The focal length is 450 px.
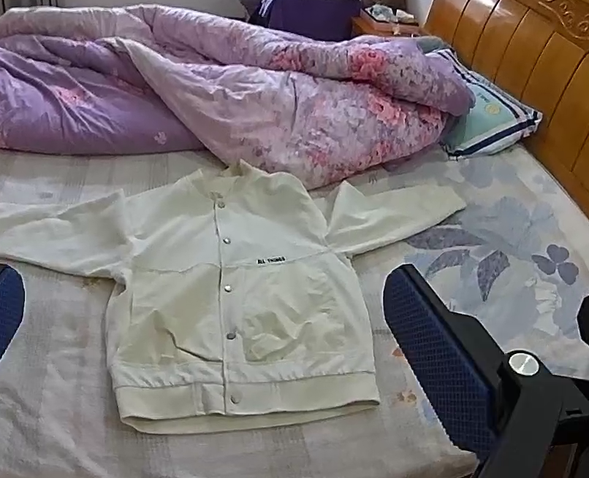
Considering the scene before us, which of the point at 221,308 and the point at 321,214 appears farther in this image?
the point at 321,214

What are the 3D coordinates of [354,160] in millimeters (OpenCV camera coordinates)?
(163, -202, 1180)

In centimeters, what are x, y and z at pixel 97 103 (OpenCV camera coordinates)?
(-55.9, -37.9, 115.0)

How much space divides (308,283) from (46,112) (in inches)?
33.41

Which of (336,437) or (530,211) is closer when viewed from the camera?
(336,437)

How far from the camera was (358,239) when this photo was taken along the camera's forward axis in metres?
1.061

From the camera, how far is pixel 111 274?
33.83 inches

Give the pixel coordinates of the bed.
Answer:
[30, 439]

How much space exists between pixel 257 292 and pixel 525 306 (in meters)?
0.641

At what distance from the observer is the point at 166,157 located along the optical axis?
1167mm

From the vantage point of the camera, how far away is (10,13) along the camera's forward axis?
1.325m

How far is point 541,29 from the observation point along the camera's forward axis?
53.03 inches

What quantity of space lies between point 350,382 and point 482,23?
5.178ft

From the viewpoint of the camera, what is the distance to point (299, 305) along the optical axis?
35.62 inches

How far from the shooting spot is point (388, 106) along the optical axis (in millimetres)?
1237

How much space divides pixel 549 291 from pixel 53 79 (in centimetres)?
155.7

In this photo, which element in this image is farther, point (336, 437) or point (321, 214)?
point (321, 214)

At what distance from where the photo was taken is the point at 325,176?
1162mm
